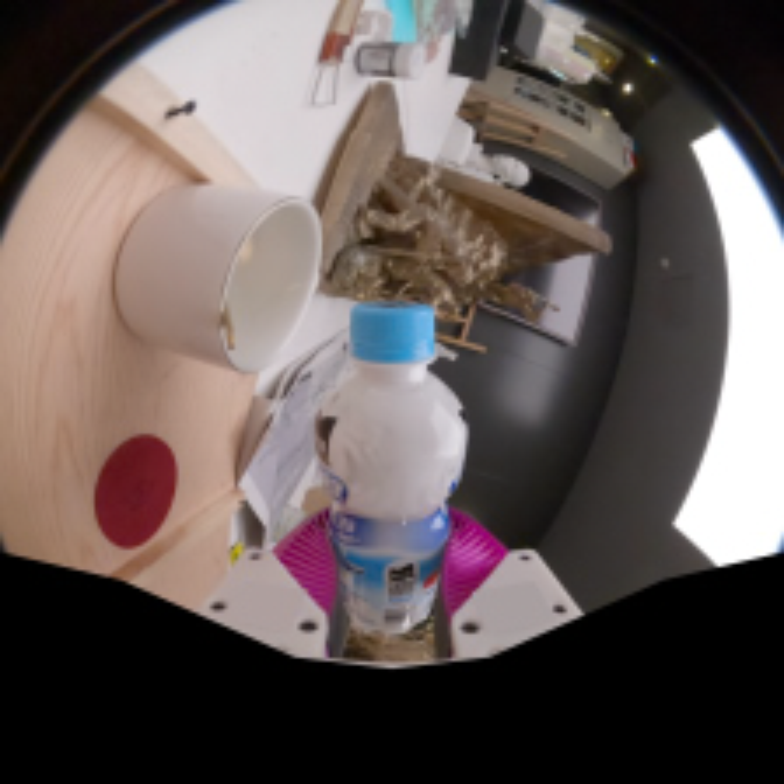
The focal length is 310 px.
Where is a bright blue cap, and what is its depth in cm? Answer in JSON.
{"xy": [386, 334], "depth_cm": 8.8}
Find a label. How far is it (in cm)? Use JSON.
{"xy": [411, 554], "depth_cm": 10.1}
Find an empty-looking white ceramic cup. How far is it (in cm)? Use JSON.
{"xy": [222, 274], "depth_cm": 8.4}
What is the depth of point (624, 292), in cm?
216.4
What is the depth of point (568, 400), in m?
2.378
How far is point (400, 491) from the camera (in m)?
0.091
